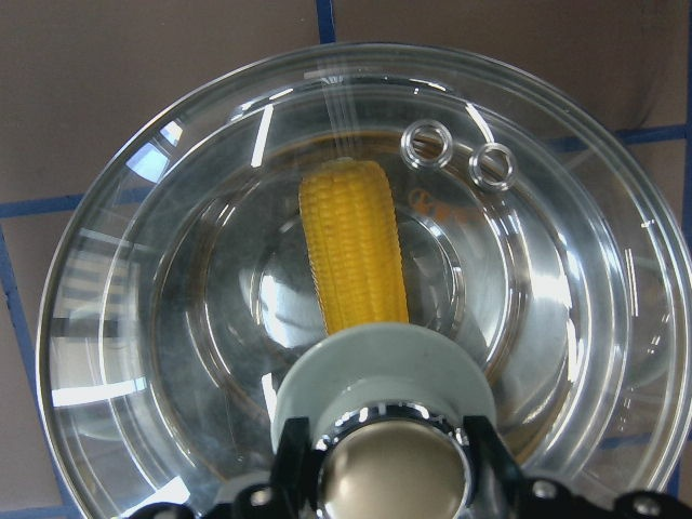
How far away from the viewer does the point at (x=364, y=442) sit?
13.3 cm
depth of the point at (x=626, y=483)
20.3 cm
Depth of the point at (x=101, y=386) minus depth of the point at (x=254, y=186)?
-4.0 cm
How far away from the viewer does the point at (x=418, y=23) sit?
31.7 cm
